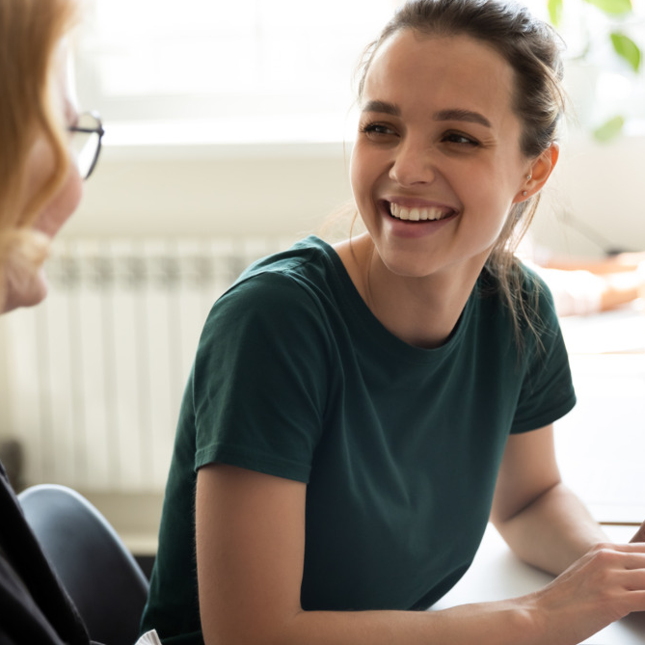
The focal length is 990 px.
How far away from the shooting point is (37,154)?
2.31 ft

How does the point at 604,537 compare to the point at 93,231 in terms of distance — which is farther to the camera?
the point at 93,231

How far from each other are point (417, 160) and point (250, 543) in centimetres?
44

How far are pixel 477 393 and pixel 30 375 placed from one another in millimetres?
1855

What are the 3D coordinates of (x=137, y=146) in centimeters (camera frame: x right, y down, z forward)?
(-49, -47, 262)

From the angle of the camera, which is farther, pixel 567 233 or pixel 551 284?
pixel 567 233

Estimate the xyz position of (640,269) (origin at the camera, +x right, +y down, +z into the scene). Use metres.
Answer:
(0.63, -0.11, 1.96)

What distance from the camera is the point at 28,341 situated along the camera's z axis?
2726 millimetres

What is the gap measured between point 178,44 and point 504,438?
6.56 feet

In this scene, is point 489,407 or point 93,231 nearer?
point 489,407

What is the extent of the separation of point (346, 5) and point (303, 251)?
1843mm

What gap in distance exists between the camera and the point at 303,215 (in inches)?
104

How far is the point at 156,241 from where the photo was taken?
2.61m

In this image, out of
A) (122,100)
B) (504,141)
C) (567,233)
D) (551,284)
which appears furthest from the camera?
(122,100)

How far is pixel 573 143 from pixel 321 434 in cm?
162

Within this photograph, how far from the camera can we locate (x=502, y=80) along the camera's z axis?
3.55 ft

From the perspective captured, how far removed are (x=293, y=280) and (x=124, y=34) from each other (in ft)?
6.77

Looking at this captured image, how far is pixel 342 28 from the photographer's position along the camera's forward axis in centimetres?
277

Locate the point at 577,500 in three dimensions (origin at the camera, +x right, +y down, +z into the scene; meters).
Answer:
(0.32, 0.22, 1.25)

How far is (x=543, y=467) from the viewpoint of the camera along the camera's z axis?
1285mm

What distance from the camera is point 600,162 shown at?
95.5 inches

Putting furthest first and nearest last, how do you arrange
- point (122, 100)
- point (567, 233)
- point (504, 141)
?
1. point (122, 100)
2. point (567, 233)
3. point (504, 141)

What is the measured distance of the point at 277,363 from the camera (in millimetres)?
957
